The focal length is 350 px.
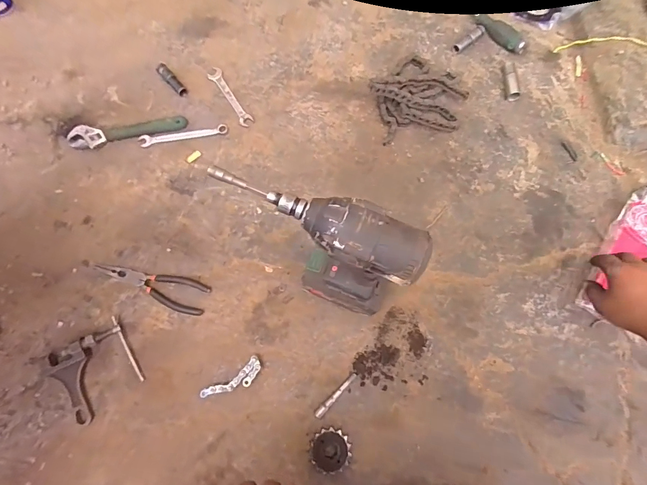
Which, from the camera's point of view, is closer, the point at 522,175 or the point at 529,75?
the point at 522,175

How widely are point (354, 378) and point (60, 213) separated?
0.551 meters

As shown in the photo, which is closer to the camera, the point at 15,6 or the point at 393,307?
the point at 393,307

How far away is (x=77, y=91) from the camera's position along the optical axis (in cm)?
67.4

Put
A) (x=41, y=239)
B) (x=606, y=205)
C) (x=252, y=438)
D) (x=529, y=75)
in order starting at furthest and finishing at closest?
(x=529, y=75), (x=606, y=205), (x=41, y=239), (x=252, y=438)

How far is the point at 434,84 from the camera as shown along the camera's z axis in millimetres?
677

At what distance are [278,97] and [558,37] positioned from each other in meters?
0.618

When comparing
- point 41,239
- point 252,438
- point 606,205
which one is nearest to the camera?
point 252,438

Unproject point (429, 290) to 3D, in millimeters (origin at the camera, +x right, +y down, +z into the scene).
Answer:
(176, 80, 585)

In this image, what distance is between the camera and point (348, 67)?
720 millimetres

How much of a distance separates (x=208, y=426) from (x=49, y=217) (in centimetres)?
42.8

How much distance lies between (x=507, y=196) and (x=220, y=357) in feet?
1.849

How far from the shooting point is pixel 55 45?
0.706 meters

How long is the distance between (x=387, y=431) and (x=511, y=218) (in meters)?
0.416

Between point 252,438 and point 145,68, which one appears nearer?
point 252,438

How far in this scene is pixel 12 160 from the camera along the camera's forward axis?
2.041 ft

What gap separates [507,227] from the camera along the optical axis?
0.620 m

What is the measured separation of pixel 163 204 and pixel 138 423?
34.1cm

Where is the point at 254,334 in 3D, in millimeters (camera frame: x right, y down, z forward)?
(-107, 142, 545)

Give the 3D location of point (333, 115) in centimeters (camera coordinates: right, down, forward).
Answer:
(1.9, -24.4, 67.8)

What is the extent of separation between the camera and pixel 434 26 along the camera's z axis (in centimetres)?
75.9

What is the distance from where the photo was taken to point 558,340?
1.852ft

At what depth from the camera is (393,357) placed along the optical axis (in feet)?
1.794
